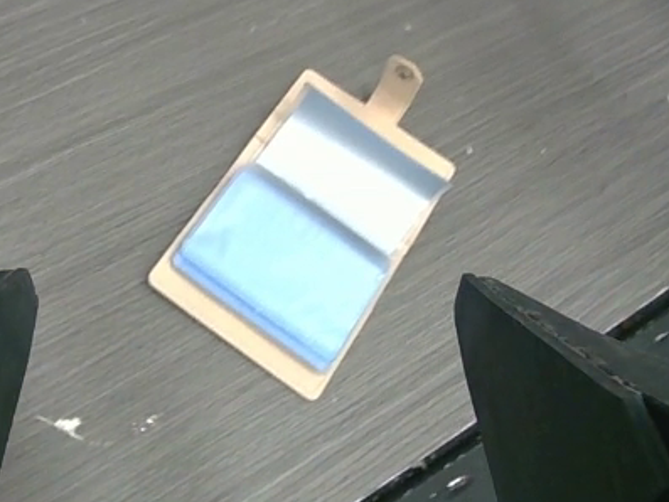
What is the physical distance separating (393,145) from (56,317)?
0.630 feet

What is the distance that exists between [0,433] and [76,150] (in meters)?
0.263

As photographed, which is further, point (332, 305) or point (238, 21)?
point (238, 21)

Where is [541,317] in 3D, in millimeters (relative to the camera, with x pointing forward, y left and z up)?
(122, -33, -10)

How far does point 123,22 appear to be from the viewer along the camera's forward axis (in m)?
0.393

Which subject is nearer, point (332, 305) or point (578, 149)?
point (332, 305)

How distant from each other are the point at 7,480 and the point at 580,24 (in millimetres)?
436

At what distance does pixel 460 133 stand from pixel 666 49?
6.98 inches

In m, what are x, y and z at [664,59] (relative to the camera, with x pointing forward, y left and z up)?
(0.506, -0.220, 0.129)

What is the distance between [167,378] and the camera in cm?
35.0

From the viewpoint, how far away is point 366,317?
1.262 feet

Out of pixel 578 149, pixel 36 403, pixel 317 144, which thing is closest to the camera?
pixel 36 403

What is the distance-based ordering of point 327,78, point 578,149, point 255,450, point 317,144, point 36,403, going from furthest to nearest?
point 578,149 > point 327,78 > point 317,144 > point 255,450 > point 36,403

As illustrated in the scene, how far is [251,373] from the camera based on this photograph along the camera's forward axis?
1.192 ft

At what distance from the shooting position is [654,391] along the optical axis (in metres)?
0.091

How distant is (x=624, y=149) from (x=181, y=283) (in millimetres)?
293

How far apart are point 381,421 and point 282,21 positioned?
23.4 centimetres

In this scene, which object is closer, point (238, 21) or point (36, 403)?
point (36, 403)

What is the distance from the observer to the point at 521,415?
121mm

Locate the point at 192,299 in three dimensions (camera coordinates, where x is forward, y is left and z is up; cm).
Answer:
(36.0, 7.1, -2.4)

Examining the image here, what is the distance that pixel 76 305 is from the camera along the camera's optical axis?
1.133 feet

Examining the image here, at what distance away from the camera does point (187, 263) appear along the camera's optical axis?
35.9cm

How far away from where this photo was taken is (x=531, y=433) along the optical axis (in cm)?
11.7
